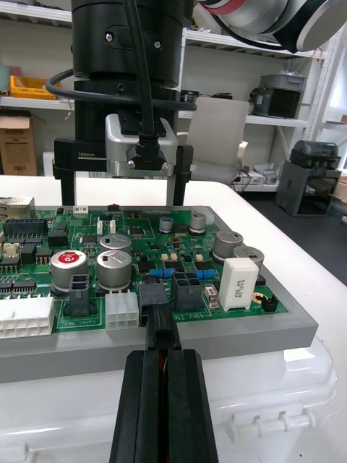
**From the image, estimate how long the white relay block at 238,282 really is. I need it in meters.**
0.025 m

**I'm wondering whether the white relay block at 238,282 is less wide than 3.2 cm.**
yep

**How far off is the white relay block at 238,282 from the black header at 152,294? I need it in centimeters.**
4.1 cm

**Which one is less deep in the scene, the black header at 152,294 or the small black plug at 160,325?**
the small black plug

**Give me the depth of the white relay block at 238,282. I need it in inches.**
5.3 in

